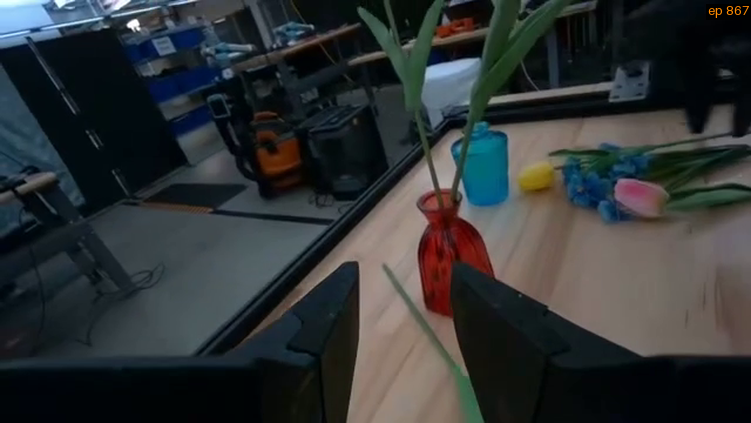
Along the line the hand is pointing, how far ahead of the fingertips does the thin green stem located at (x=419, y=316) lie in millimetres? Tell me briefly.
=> Approx. 205 mm.
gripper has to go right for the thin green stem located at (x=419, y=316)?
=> yep
